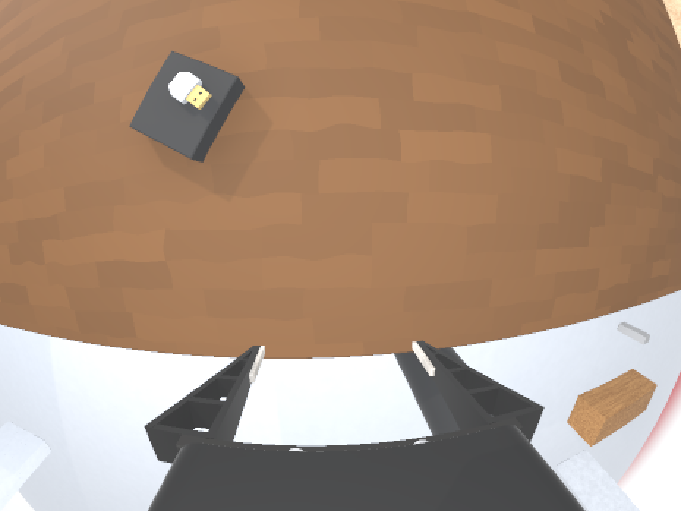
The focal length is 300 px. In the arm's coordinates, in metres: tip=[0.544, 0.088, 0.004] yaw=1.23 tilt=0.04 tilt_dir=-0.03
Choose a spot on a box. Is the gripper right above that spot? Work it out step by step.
Box: pixel (186, 119)
Where the gripper would land: (332, 307)
Gap right in the picture ~ -0.094 m
Gap up in the picture ~ 0.132 m
Picture right, in the arm's axes = (cos(yaw), sin(yaw)) = (cos(1.23), sin(1.23)) = (0.334, 0.942)
Picture up, in the arm's axes = (-sin(yaw), cos(yaw)) = (-0.942, 0.334)
Move = gap right * picture right + gap up * picture up = -0.094 * (0.334, 0.942) + 0.132 * (-0.942, 0.334) = (-0.156, -0.044) m
Target = tip + move = (0.544, 0.088) + (-0.156, -0.044) = (0.388, 0.044) m
Distance to move = sqrt((-0.156)**2 + (-0.044)**2) = 0.162 m
Lined up (within 0.02 m)? 0.162 >= 0.02, so no
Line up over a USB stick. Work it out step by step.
USB stick: pixel (189, 90)
Where the gripper would land: (332, 307)
Gap right in the picture ~ -0.089 m
Gap up in the picture ~ 0.150 m
Picture right, in the arm's axes = (cos(yaw), sin(yaw)) = (cos(1.23), sin(1.23)) = (0.334, 0.942)
Picture up, in the arm's axes = (-sin(yaw), cos(yaw)) = (-0.942, 0.334)
Move = gap right * picture right + gap up * picture up = -0.089 * (0.334, 0.942) + 0.150 * (-0.942, 0.334) = (-0.171, -0.034) m
Target = tip + move = (0.544, 0.088) + (-0.171, -0.034) = (0.373, 0.054) m
Distance to move = sqrt((-0.171)**2 + (-0.034)**2) = 0.174 m
Lined up before moving (within 0.02 m)? 0.174 >= 0.02, so no
